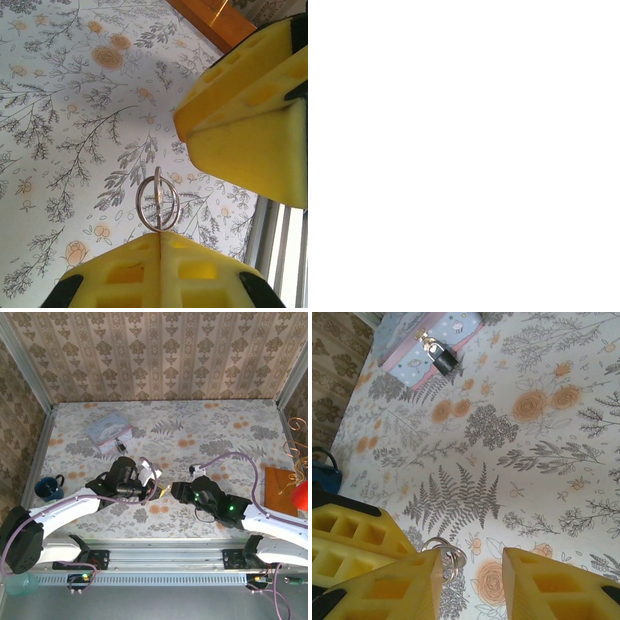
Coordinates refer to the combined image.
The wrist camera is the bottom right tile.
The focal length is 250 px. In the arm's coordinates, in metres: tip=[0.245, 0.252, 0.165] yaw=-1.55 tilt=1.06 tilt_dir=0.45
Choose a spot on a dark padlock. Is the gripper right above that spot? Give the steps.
Dark padlock: at (443, 359)
Spot straight below the gripper: (583, 577)
Error right in the image ~ -0.133 m
Error up in the image ~ 0.319 m
Image right, in the arm's axes = (cos(yaw), sin(yaw)) = (cos(-1.55), sin(-1.55)) = (0.021, -1.000)
Image up, in the arm's axes = (-sin(yaw), cos(yaw)) = (1.000, 0.021)
Move = error right * image right + error up * image up = -0.133 * (0.021, -1.000) + 0.319 * (1.000, 0.021) = (0.316, 0.140) m
Goal = tip + move = (0.245, 0.252) + (0.316, 0.140) = (0.561, 0.392) m
Distance to move = sqrt(0.316**2 + 0.140**2) = 0.346 m
Lined up (within 0.02 m)? 0.346 >= 0.02, so no
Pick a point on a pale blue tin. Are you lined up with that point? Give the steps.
Pale blue tin: at (406, 341)
Spot straight below the gripper: (583, 577)
Error right in the image ~ -0.163 m
Error up in the image ~ 0.333 m
Image right, in the arm's axes = (cos(yaw), sin(yaw)) = (cos(-1.55), sin(-1.55)) = (0.021, -1.000)
Image up, in the arm's axes = (-sin(yaw), cos(yaw)) = (1.000, 0.021)
Move = error right * image right + error up * image up = -0.163 * (0.021, -1.000) + 0.333 * (1.000, 0.021) = (0.330, 0.170) m
Goal = tip + move = (0.245, 0.252) + (0.330, 0.170) = (0.575, 0.422) m
Distance to move = sqrt(0.330**2 + 0.170**2) = 0.371 m
Lined up (within 0.02 m)? 0.371 >= 0.02, so no
